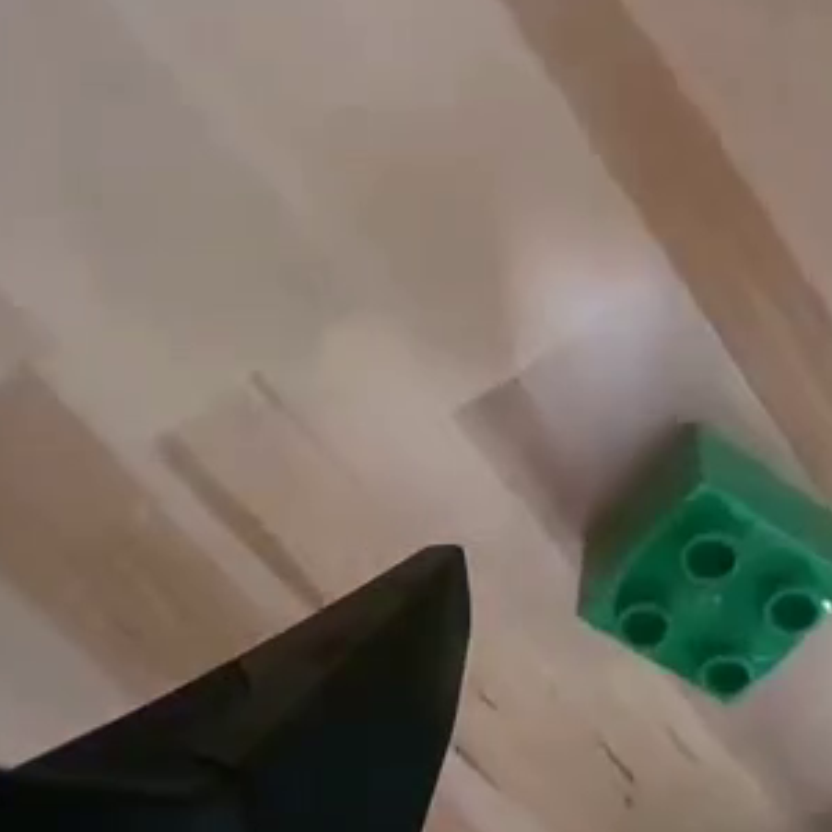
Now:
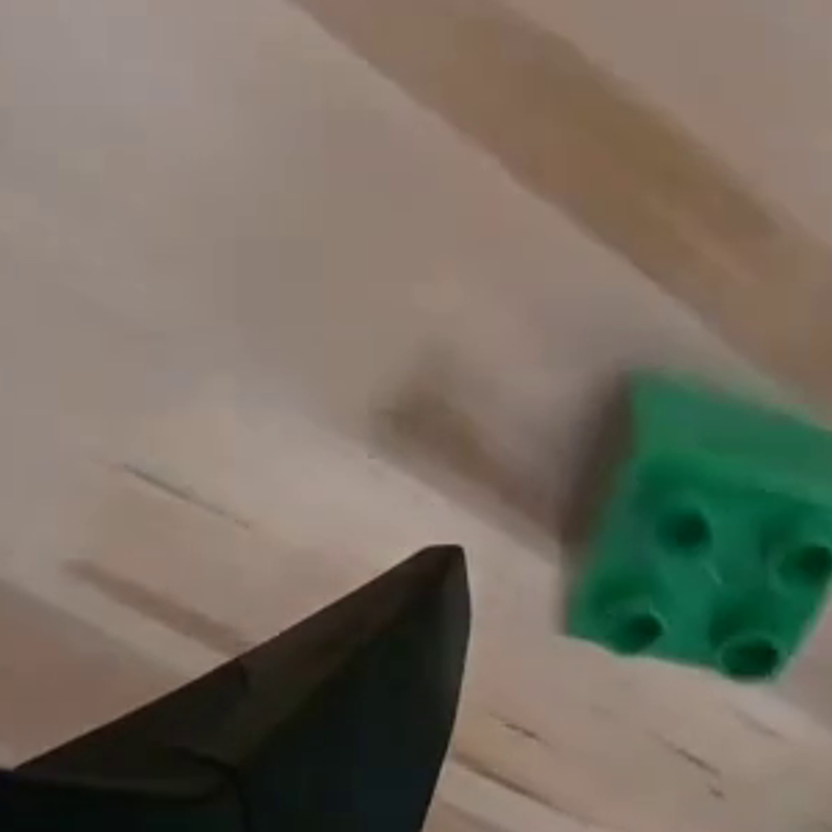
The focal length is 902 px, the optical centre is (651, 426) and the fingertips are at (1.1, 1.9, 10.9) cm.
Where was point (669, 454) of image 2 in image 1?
[712, 494]
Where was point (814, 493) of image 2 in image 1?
[812, 553]
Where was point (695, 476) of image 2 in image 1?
[726, 517]
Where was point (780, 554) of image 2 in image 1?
[777, 596]
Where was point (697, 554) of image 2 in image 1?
[711, 581]
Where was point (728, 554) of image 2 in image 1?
[733, 587]
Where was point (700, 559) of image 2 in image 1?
[711, 586]
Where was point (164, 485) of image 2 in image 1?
[272, 395]
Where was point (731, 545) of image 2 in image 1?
[738, 580]
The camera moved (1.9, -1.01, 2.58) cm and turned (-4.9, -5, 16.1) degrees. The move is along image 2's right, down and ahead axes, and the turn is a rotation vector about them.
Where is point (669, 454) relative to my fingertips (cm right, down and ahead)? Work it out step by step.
Same point in image 1: (712, 494)
Lens distortion: small
Without the rotation = (712, 494) rotated by (4.9, 5, -16.1) degrees = (796, 387)
Shift in x = 796 - 669 = 127 px
Pixels from centre = 796 - 651 = 145 px
Depth = (focal length · move right - pixels from centre · move ahead) / shift = (902 · 1.9 - 145 · 2.58) / 127 = (1713.8 - 374.1) / 127 = 1339.7 / 127 = 10.5 cm
Right of the camera = (x - centre x) · depth / focal length = (669 - 651) · 10.5 / 902 = 0.2 cm
Down from the camera = (y - centre y) · depth / focal length = (454 - 426) · 10.5 / 902 = 0.3 cm
Offset = (right, down, depth) - fingertips = (0.2, 0.3, 10.5) - (1.1, 1.9, 10.9) = (-0.9, -1.6, -0.4) cm
Would closing now pinch that exact spot? maybe
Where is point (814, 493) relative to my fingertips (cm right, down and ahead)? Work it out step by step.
Same point in image 1: (812, 553)
Lens distortion: small
Without the rotation = (812, 553) rotated by (4.9, 5, -16.1) degrees = (911, 417)
Shift in x = 911 - 814 = 97 px
Pixels from centre = 911 - 651 = 260 px
Depth = (focal length · move right - pixels from centre · move ahead) / shift = (902 · 1.9 - 260 · 2.58) / 97 = (1713.8 - 670.8) / 97 = 1043 / 97 = 10.8 cm
Right of the camera = (x - centre x) · depth / focal length = (814 - 651) · 10.8 / 902 = 2.0 cm
Down from the camera = (y - centre y) · depth / focal length = (493 - 426) · 10.8 / 902 = 0.8 cm
Offset = (right, down, depth) - fingertips = (2.0, 0.8, 10.8) - (1.1, 1.9, 10.9) = (0.9, -1.1, -0.1) cm
Would closing now pinch that exact spot? maybe
